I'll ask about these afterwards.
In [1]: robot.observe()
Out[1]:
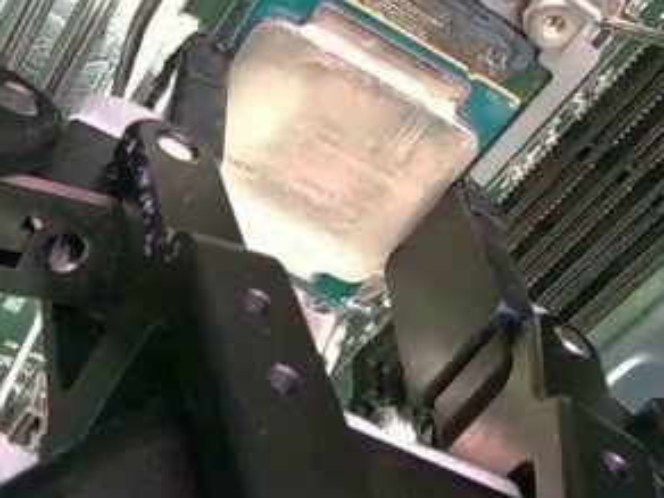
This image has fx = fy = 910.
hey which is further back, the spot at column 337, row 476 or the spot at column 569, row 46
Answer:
The spot at column 569, row 46.
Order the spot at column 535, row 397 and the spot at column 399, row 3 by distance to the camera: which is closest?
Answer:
The spot at column 535, row 397.
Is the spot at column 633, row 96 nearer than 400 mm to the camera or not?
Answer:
Yep.
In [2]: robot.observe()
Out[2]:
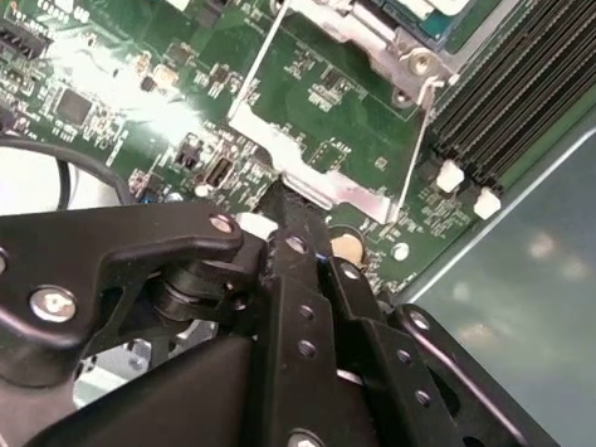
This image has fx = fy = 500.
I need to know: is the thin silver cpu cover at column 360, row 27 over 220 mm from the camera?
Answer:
Nope.
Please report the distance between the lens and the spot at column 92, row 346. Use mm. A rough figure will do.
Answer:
87 mm.
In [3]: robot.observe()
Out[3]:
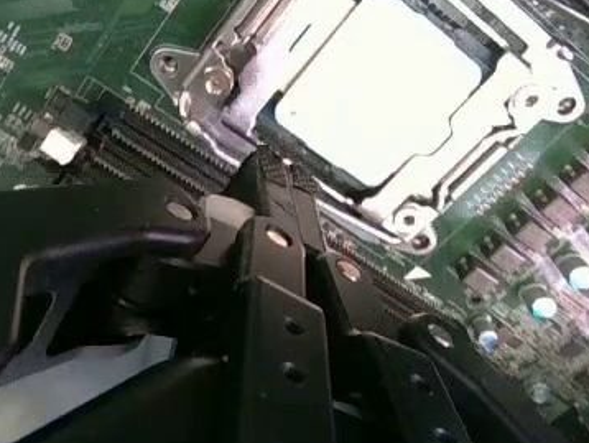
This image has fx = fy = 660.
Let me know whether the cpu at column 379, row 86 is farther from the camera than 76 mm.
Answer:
Yep.
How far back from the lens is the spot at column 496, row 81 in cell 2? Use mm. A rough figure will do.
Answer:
191 mm.
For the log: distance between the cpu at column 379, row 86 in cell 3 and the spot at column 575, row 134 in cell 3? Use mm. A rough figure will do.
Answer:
61 mm.
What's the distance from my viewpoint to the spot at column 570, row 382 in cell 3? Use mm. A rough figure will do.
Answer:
245 mm.
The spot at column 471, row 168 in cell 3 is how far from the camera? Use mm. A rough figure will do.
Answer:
189 mm.
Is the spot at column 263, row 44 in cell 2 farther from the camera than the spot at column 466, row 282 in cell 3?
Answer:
Nope.
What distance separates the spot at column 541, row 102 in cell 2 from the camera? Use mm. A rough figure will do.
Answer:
196 mm.
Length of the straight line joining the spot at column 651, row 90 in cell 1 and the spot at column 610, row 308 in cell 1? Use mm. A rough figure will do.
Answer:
55 mm.
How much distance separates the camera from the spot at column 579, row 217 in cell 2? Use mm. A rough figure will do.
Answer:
182 mm.
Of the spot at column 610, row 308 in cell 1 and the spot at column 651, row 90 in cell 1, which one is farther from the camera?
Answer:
The spot at column 610, row 308 in cell 1.
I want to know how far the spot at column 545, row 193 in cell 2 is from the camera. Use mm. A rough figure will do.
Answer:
201 mm.
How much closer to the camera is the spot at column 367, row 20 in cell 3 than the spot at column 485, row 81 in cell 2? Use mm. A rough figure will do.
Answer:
26 mm.
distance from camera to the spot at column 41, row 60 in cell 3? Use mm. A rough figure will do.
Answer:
168 mm.
